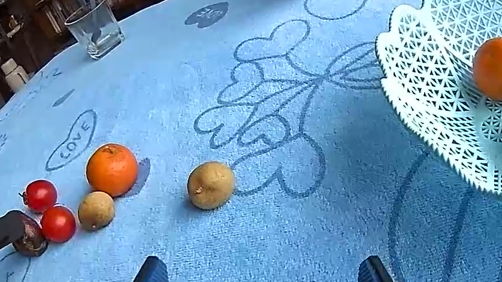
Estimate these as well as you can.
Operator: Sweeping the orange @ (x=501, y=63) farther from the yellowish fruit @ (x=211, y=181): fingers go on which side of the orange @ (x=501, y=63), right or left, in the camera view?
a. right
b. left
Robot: b.
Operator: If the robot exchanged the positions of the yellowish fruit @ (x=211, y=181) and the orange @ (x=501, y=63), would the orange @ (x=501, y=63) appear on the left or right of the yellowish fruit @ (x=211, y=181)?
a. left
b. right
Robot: a.
